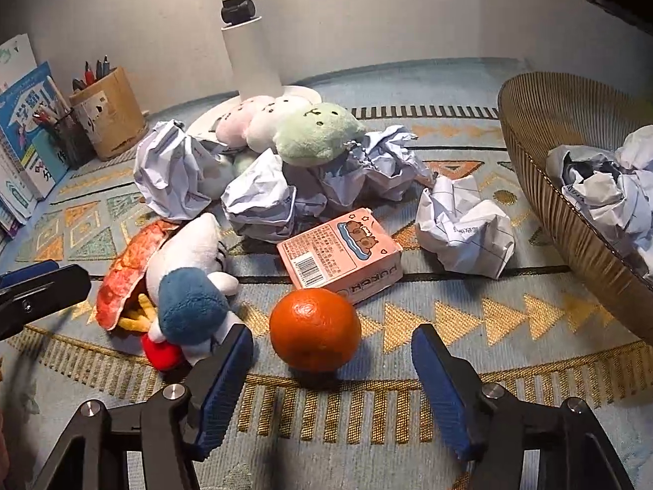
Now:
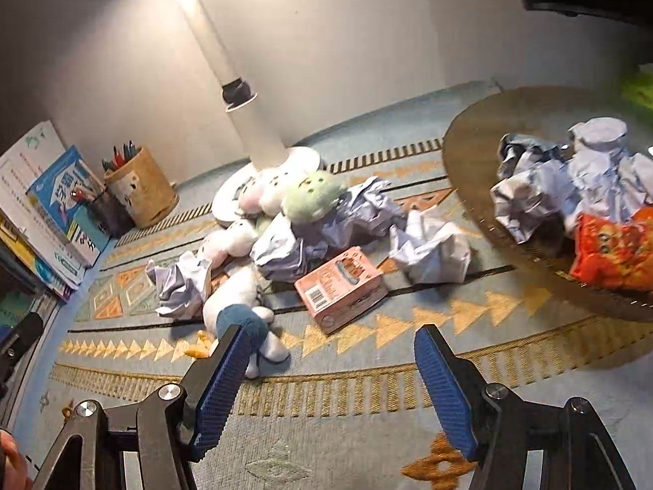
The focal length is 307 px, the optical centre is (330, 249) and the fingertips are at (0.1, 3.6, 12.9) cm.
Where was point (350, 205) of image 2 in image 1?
[367, 153]
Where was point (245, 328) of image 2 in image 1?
[197, 309]
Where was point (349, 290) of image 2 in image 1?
[357, 266]
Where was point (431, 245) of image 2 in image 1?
[475, 224]
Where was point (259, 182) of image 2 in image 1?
[248, 108]
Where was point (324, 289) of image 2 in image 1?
[319, 259]
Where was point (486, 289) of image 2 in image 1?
[524, 292]
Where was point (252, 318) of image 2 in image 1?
[206, 289]
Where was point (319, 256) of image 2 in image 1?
[313, 213]
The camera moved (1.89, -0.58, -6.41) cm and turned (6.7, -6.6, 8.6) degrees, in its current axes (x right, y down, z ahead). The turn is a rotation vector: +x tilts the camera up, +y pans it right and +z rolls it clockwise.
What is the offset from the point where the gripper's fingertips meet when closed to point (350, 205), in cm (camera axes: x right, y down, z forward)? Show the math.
In image 1: (367, 153)
Lens distortion: small
With the camera's turn undone = (367, 153) rotated by (-6.7, 6.6, -8.6) degrees = (390, 183)
Disparity in x = 390 - 350 = 40 px
Pixels from centre = 390 - 330 = 60 px
Depth = (focal length * move right - pixels from centre * move ahead) / disparity = (307 * 1.89 - 60 * (-6.41)) / 40 = (580.23 - (-384.6)) / 40 = 964.83 / 40 = 24.1 cm
Right of the camera = (x - centre x) * depth / focal length = (350 - 330) * 24.1 / 307 = 1.6 cm
Down from the camera = (y - centre y) * depth / focal length = (205 - 249) * 24.1 / 307 = -3.5 cm
Offset = (right, down, depth) - fingertips = (1.6, -3.5, 24.1) - (0.1, 3.6, 12.9) = (1.5, -7.1, 11.2) cm
If I closed now, would that point be between the fingertips? no
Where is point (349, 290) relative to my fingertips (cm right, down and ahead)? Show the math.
In image 1: (357, 266)
Lens distortion: small
With the camera's turn undone = (357, 266) rotated by (-6.7, 6.6, -8.6) degrees = (399, 296)
Disparity in x = 399 - 349 = 50 px
Pixels from centre = 399 - 330 = 69 px
Depth = (focal length * move right - pixels from centre * move ahead) / disparity = (307 * 1.89 - 69 * (-6.41)) / 50 = (580.23 - (-442.29)) / 50 = 1022.52 / 50 = 20.5 cm
Right of the camera = (x - centre x) * depth / focal length = (349 - 330) * 20.5 / 307 = 1.3 cm
Down from the camera = (y - centre y) * depth / focal length = (290 - 249) * 20.5 / 307 = 2.7 cm
Offset = (right, down, depth) - fingertips = (1.3, 2.7, 20.5) - (0.1, 3.6, 12.9) = (1.2, -0.9, 7.6) cm
If I closed now, would that point be between the fingertips? no
